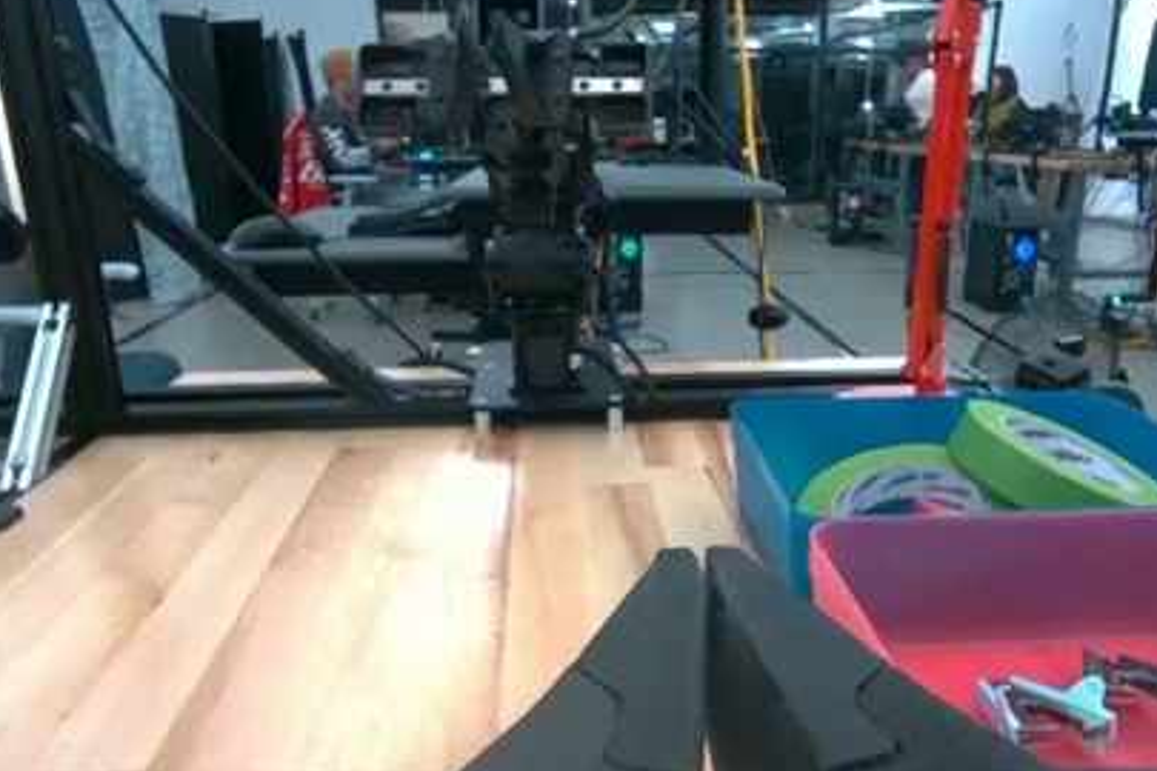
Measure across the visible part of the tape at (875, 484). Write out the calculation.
True span: about 8.6 cm
Edge pixels: (812, 481), (966, 477)
Apparent span = sqrt((966 - 812)^2 + (481 - 477)^2) = 154 px
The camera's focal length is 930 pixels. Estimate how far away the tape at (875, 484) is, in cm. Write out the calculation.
Depth = focal length * true span / apparent span = 930 * 8.6 / 154 = 51.9 cm
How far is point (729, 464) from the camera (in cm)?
67.6
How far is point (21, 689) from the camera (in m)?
0.415
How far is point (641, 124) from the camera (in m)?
0.583
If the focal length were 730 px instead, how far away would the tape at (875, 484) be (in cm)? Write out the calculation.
Depth = focal length * true span / apparent span = 730 * 8.6 / 154 = 40.8 cm
